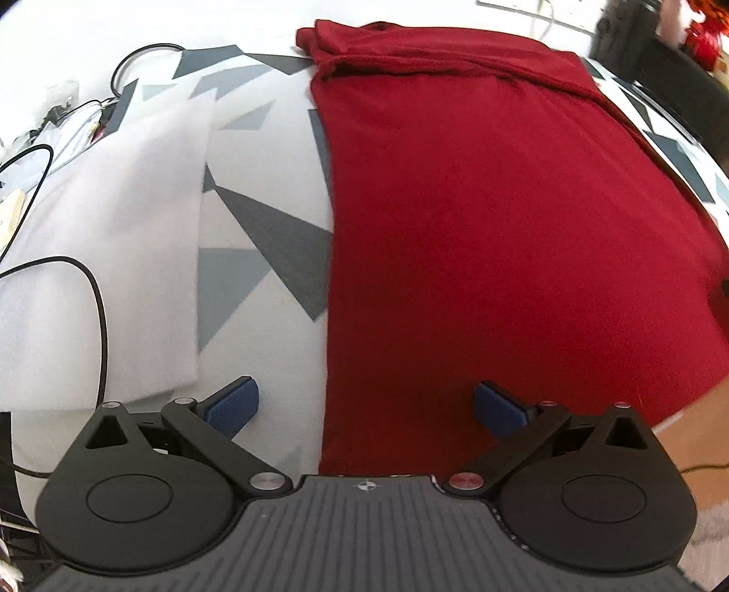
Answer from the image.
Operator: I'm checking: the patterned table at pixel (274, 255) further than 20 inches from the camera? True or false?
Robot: False
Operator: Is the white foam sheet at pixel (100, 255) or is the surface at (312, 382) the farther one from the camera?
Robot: Comparing the surface at (312, 382) and the white foam sheet at pixel (100, 255), the more distant object is the white foam sheet at pixel (100, 255).
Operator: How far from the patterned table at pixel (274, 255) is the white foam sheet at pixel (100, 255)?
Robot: The 3D distance between the white foam sheet at pixel (100, 255) and the patterned table at pixel (274, 255) comes to 5.5 inches.
